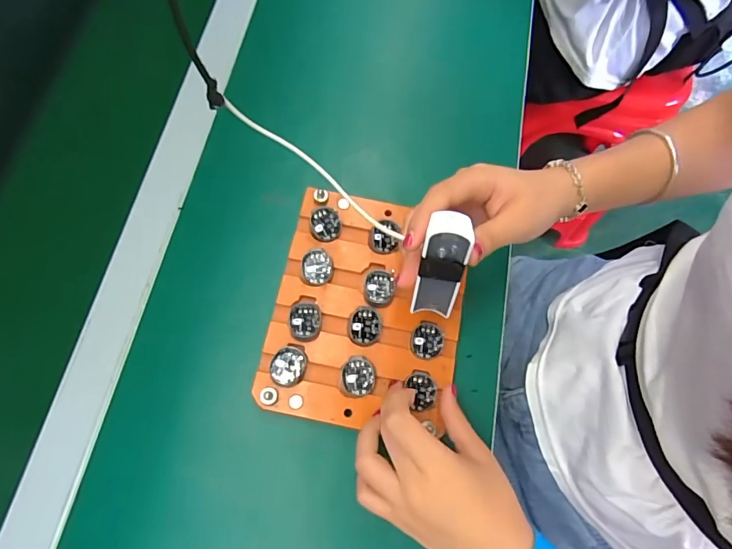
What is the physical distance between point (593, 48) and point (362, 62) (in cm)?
33.5

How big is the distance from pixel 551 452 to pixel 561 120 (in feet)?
2.17

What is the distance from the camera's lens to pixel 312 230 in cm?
37.5

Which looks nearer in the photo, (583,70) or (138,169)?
(583,70)

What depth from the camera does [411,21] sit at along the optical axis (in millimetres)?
550

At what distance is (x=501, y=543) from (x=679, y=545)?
6.50 inches

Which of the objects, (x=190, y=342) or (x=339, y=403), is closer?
(x=339, y=403)

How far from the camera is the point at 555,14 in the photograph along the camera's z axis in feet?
2.08

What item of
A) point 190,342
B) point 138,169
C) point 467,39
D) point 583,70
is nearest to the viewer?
point 190,342

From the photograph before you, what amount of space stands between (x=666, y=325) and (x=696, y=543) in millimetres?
161

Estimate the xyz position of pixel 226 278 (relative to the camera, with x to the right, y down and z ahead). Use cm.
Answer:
(-12.5, 0.4, 39.4)

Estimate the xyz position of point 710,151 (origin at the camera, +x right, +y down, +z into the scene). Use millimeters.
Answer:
(257, -92, 329)

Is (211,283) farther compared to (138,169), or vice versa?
(138,169)

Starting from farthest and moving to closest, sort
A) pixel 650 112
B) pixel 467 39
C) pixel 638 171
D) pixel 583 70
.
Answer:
1. pixel 650 112
2. pixel 583 70
3. pixel 467 39
4. pixel 638 171

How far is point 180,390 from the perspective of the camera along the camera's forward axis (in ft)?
1.21

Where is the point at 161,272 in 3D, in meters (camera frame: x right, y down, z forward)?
(-0.175, -0.002, 0.376)

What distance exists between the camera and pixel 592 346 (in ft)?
1.19

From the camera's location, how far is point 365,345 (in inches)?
13.76

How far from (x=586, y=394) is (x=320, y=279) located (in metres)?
0.23

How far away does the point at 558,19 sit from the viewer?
2.084 ft

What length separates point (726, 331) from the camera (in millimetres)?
217

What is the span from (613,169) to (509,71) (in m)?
0.35

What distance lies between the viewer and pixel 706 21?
62.6 centimetres
